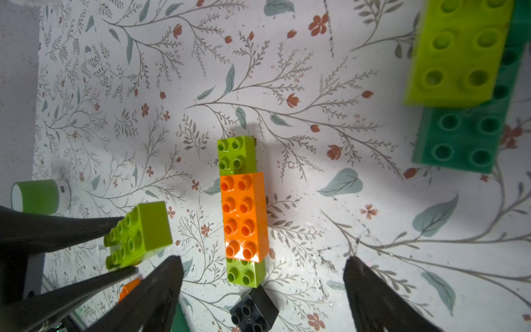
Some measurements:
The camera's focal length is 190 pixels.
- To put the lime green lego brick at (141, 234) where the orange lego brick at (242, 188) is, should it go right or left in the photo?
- Right
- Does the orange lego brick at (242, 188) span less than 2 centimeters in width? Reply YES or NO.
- NO
